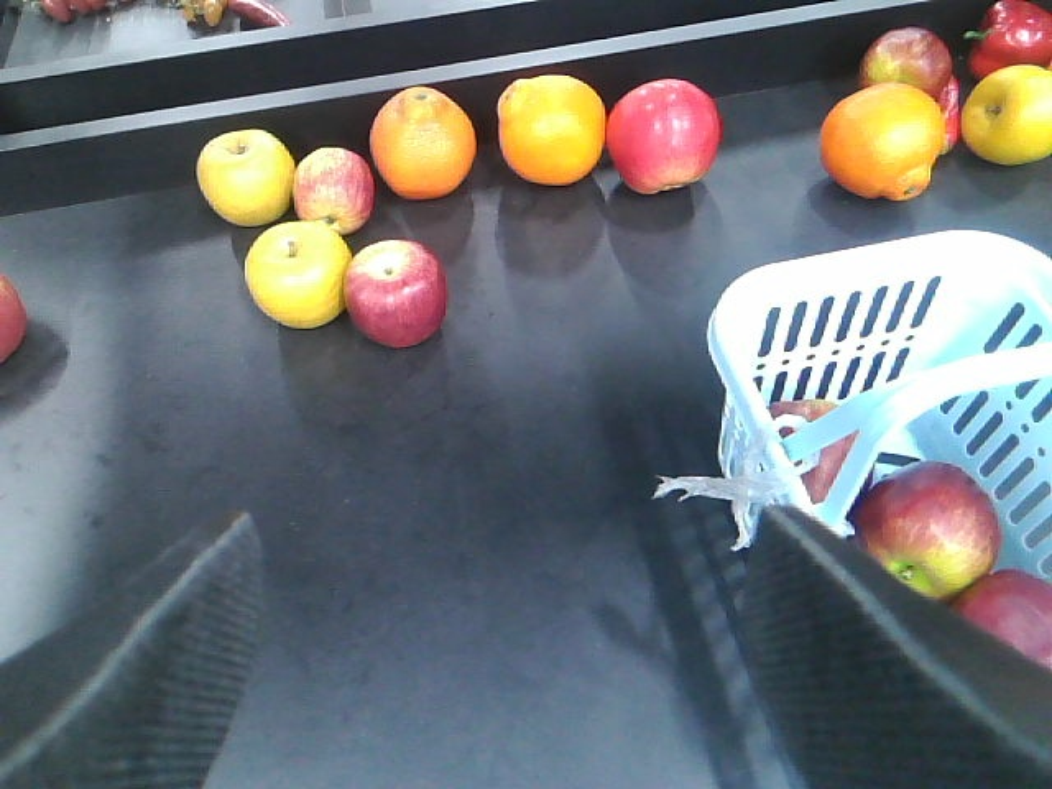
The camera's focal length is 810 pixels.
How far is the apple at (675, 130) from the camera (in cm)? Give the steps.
Physical size ≈ 9.2 cm
Edges: (610, 152), (720, 116)
Size in the image = √((720 - 610)² + (152 - 116)²) = 116 px
Depth = focal length · physical size / size in the image = 810 · 9.2 / 116 = 64.2 cm
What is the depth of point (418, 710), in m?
0.469
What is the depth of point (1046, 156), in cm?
68.6
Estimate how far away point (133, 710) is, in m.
0.082
